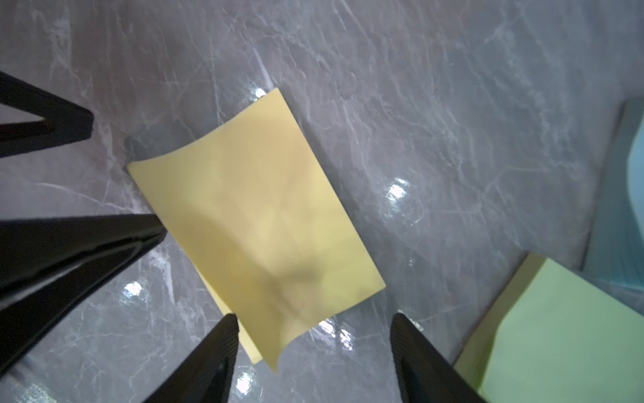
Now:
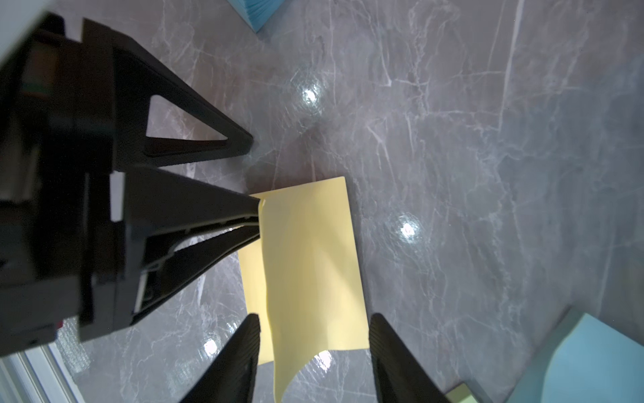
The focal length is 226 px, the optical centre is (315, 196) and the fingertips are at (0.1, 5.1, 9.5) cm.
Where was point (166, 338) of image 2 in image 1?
[147, 364]
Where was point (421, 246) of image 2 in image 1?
[424, 104]
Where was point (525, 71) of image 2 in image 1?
out of view
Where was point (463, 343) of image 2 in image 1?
[514, 203]
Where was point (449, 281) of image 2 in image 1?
[473, 134]
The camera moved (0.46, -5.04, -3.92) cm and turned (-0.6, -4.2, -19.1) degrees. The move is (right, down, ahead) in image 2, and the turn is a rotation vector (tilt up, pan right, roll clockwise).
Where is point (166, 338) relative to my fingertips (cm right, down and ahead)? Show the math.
Match in image 1: (147, 364)
Lens distortion: small
Without the rotation = (147, 364) rotated by (0.6, 4.2, 19.1) degrees = (131, 294)
Shift in y = 294 − 338 = -44 px
Pixels from centre = 294 − 196 = 98 px
Depth = (focal length × move down − pixels from centre × move ahead) ÷ shift = (226 × (-5.04) − 98 × (-3.92)) ÷ (-44) = (-1139.04 − (-384.16)) ÷ (-44) = -754.88 ÷ (-44) = 17.2 cm
Right of the camera ≈ -11.3 cm
Down from the camera ≈ 10.1 cm
Offset = (right, down, depth) − fingertips = (-11.3, 10.1, 17.2) − (0.1, 5.1, 9.5) = (-11.4, 5.0, 7.7) cm
Between the fingers? no
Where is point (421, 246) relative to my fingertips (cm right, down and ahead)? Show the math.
Match in image 1: (424, 104)
Lens distortion: small, but non-square pixels can throw off triangulation
Estimated depth ≈ 14.4 cm
Right of the camera ≈ 6.8 cm
Down from the camera ≈ 2.9 cm
Offset = (right, down, depth) − fingertips = (6.8, 2.9, 14.4) − (0.1, 5.1, 9.5) = (6.7, -2.2, 4.9) cm
Between the fingers? no
